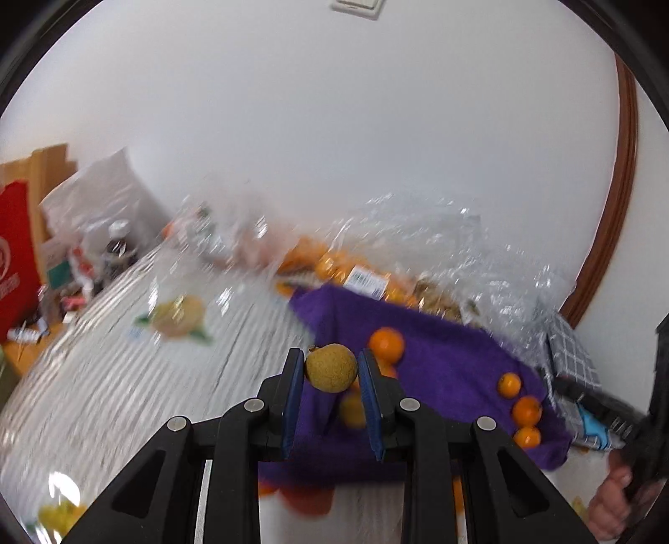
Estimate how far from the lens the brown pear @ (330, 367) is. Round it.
approximately 4 inches
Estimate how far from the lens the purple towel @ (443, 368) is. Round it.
approximately 11 inches
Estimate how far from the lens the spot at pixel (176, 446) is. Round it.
approximately 2 inches
